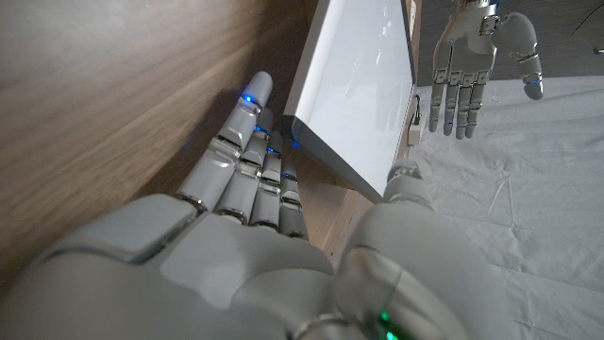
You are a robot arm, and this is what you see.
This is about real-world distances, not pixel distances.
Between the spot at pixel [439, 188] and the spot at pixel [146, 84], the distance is 85 cm.
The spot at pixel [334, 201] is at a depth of 36 cm.
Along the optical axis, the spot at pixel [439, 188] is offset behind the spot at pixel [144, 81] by 62 cm.
